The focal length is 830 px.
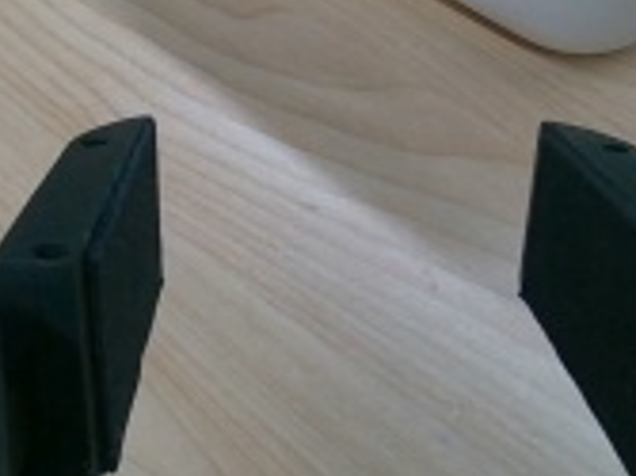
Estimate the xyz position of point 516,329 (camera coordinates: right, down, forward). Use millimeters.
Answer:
(53, 24, 229)

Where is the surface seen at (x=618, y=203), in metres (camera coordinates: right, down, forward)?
(0.030, -0.004, 0.085)

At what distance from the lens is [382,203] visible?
0.246 meters

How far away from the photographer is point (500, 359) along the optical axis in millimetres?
227

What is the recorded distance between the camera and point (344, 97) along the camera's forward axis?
0.857 ft

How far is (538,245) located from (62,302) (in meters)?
0.060

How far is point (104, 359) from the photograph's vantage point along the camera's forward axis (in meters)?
0.076

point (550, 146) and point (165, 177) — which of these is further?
point (165, 177)

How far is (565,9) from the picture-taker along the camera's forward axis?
23.6cm

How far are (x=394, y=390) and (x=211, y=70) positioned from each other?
11.8 cm

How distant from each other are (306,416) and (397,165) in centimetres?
7.9

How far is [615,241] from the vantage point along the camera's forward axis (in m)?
0.085

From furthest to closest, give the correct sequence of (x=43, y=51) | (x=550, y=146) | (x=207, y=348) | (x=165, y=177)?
(x=43, y=51)
(x=165, y=177)
(x=207, y=348)
(x=550, y=146)

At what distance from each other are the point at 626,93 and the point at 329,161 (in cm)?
9.4

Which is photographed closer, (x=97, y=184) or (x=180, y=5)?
(x=97, y=184)

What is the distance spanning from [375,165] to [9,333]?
0.186 meters

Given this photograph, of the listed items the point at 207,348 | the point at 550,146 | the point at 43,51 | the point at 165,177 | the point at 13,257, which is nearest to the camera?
the point at 13,257

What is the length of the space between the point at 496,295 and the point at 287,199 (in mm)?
66

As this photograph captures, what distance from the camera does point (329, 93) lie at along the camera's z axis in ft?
0.860

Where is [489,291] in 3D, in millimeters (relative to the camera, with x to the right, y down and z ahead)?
(47, 14, 234)

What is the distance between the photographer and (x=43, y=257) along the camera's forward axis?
0.244 feet

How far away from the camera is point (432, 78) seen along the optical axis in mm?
262
